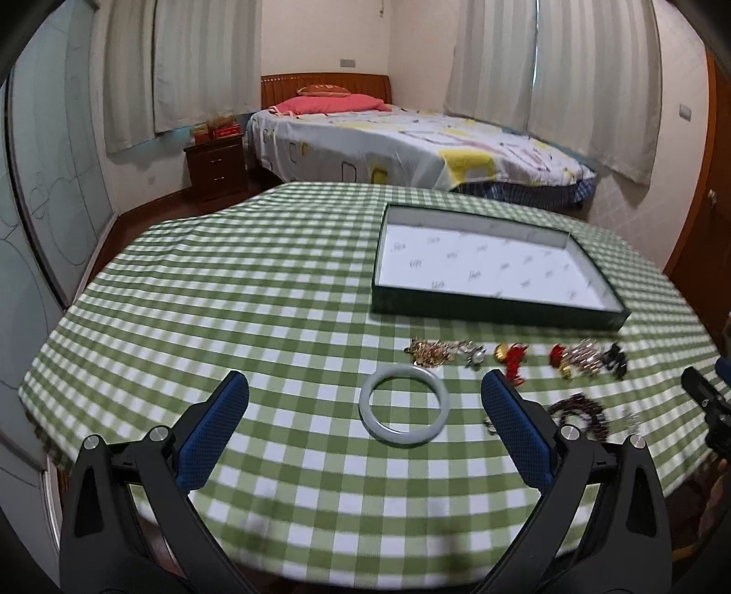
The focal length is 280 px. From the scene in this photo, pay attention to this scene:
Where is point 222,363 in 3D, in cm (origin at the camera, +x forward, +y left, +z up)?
(23.0, 13.2, -6.2)

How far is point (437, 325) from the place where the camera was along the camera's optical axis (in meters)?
0.276

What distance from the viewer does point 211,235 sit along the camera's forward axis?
0.415 meters

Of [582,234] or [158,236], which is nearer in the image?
[158,236]

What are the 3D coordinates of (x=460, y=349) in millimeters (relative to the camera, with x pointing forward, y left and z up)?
(251, -89, -51)

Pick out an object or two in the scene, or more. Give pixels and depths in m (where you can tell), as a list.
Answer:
- red charm (513, 363): 0.225 m
- pale jade bangle (403, 406)

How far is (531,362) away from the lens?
0.237 meters

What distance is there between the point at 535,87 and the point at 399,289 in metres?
2.053

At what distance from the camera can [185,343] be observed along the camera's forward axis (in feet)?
0.794

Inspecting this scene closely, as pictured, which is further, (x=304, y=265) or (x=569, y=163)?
(x=569, y=163)

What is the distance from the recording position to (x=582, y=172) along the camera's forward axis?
1.163m

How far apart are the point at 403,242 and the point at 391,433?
276mm

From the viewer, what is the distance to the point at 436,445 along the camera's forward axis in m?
0.180

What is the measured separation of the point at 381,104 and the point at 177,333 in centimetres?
245.9

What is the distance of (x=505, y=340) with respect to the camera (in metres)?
0.260

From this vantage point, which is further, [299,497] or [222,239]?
[222,239]

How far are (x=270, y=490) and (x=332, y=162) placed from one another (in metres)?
1.090

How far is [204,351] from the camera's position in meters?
0.237
